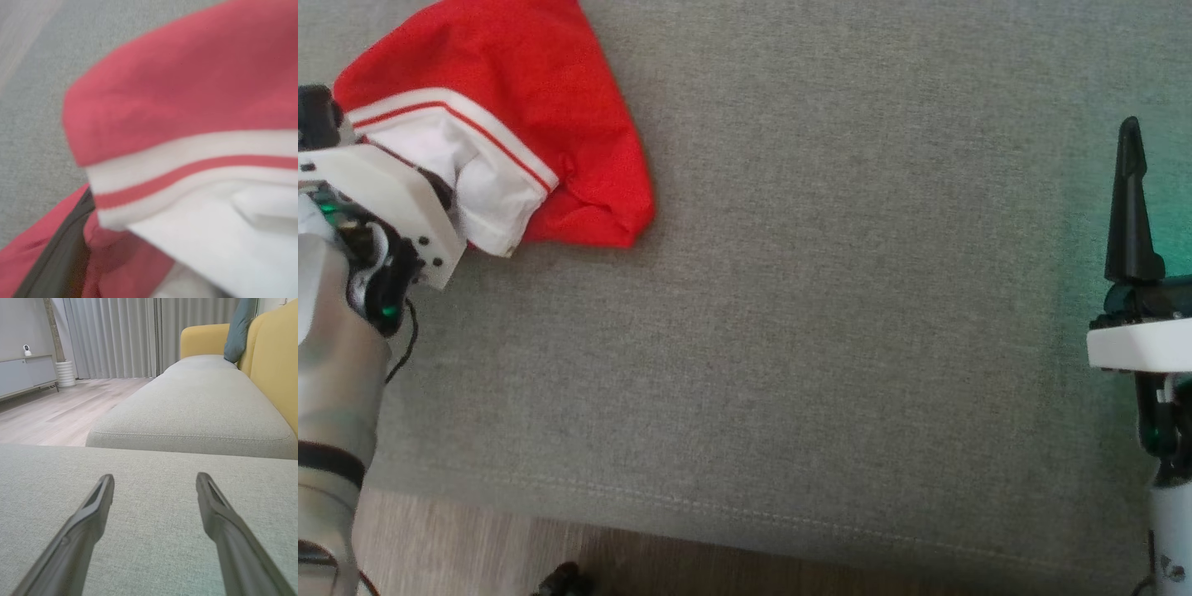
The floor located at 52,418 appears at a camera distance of 1.85 m.
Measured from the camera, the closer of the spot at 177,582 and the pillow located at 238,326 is the spot at 177,582.
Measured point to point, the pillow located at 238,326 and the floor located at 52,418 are 1.64 m apart.
